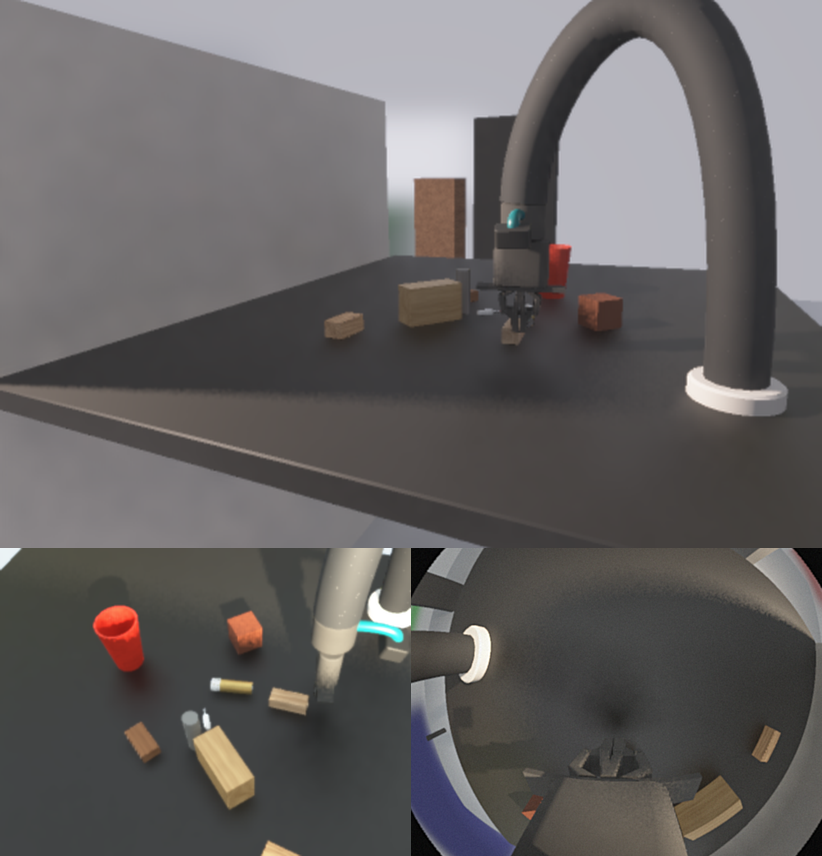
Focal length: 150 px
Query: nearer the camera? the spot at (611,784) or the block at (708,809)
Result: The spot at (611,784)
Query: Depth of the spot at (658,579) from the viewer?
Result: About 12 cm
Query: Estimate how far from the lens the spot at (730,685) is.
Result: About 15 cm
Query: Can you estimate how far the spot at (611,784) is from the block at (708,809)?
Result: About 20 cm
